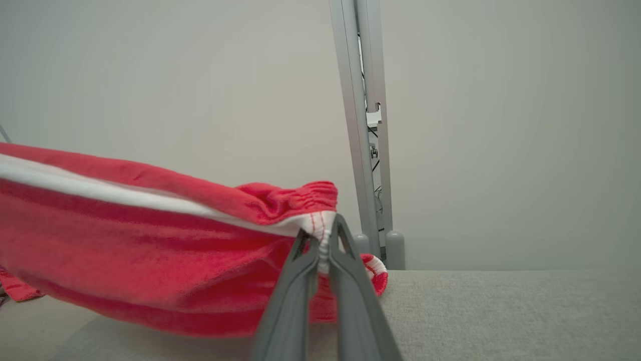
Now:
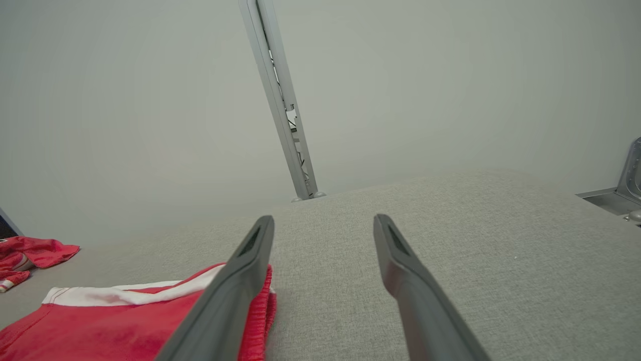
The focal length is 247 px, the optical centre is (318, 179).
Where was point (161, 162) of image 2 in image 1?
[194, 160]
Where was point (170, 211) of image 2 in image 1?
hidden
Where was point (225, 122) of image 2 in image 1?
[277, 119]
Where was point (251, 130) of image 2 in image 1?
[311, 134]
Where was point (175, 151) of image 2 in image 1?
[210, 149]
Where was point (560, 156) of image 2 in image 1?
out of view
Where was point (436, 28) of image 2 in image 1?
out of view
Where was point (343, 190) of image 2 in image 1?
[431, 236]
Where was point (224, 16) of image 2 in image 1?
out of view
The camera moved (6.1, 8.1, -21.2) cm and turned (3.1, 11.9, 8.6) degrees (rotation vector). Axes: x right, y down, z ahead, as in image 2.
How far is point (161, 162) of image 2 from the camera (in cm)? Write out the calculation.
Same point in image 1: (194, 160)
Lens distortion: small
Corrected for the turn = (194, 160) rotated by (-3.1, -11.9, -8.6) degrees = (121, 197)
Parallax in x = 121 - 161 = -40 px
Pixels from centre = 121 - 318 = -197 px
Depth = (focal length · move right - pixels from centre · move ahead) / parallax = (247 · 6.1 - (-197) · (-21.2)) / (-40) = (1506.7 - 4176.4) / (-40) = -2669.7 / (-40) = 66.7 cm
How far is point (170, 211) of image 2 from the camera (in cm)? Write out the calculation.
Same point in image 1: hidden, so can't triangulate
Depth by eye ≈ 73.8 cm
